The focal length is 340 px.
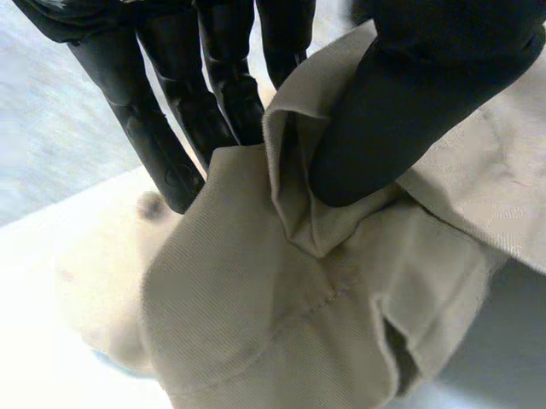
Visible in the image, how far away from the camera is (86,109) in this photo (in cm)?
62.1

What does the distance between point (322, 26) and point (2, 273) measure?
2.549 feet

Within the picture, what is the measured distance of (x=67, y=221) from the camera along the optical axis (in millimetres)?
549

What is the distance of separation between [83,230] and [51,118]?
0.797 ft

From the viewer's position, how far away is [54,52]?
577mm

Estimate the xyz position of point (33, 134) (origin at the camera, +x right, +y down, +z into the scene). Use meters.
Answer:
(-0.431, -0.132, 0.596)

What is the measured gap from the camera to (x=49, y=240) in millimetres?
509

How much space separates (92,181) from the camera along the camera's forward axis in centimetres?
65.8

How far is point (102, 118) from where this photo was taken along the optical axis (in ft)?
2.089

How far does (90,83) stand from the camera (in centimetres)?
61.3

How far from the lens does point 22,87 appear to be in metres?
0.571

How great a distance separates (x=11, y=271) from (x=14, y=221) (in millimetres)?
210

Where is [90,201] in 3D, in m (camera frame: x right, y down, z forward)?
(-0.331, -0.010, 0.602)

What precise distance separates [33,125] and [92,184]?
140mm

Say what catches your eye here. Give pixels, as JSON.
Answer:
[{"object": "shorts", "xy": [281, 325]}]
